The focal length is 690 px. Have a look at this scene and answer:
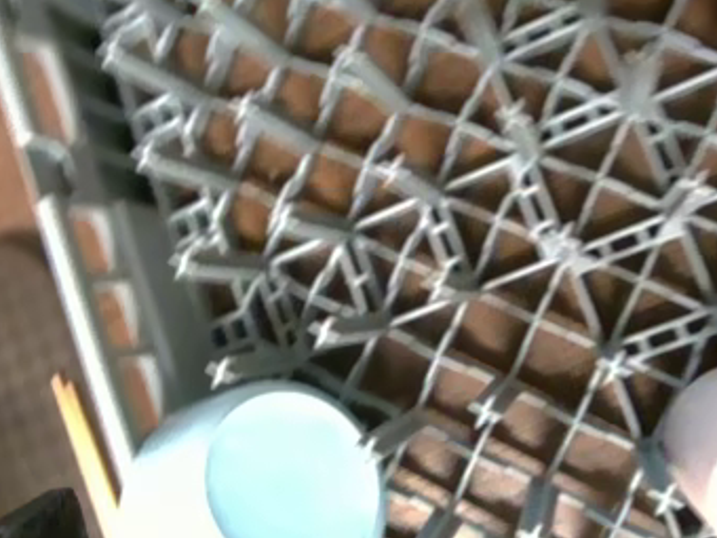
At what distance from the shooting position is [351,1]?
34.8 centimetres

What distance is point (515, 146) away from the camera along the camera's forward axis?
0.330 meters

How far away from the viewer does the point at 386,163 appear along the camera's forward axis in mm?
373

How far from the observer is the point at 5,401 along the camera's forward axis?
0.457 m

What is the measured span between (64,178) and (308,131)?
0.123 m

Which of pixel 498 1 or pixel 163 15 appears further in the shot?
pixel 163 15

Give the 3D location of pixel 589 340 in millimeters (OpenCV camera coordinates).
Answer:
(114, 35, 329)

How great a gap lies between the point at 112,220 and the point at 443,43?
7.65 inches

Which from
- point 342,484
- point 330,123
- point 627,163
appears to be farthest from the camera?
point 330,123

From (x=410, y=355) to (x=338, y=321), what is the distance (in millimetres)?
80

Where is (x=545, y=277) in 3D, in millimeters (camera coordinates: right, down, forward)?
(95, 4, 341)

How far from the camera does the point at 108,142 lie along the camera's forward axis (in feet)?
1.289

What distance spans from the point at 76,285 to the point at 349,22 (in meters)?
0.198

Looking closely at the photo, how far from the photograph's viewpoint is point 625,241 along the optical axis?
0.328 metres

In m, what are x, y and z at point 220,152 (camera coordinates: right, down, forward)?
(-0.079, -0.067, 0.409)

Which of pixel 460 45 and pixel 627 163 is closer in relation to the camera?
pixel 627 163

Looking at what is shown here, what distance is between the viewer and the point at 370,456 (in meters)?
0.283

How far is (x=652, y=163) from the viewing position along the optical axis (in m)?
0.322

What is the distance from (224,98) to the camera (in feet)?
1.331

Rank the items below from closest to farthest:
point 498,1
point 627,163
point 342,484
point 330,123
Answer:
point 342,484, point 627,163, point 498,1, point 330,123

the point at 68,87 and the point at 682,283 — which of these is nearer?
the point at 682,283

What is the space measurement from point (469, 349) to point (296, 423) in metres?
0.103

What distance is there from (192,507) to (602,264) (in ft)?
0.704
